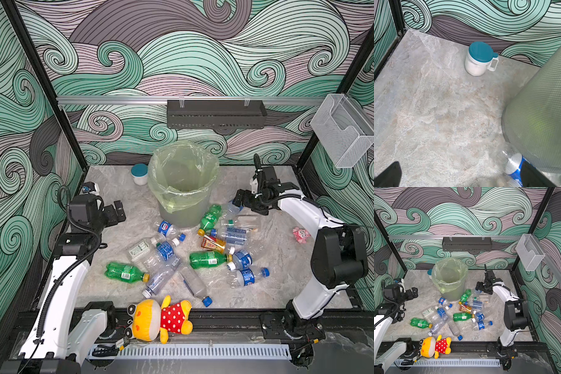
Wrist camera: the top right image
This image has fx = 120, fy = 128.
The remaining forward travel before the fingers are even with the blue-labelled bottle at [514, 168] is 0.119 meters.
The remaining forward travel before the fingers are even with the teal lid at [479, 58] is 0.333 meters.
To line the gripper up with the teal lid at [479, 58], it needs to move 0.064 meters right.
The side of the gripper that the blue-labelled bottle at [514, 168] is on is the right.
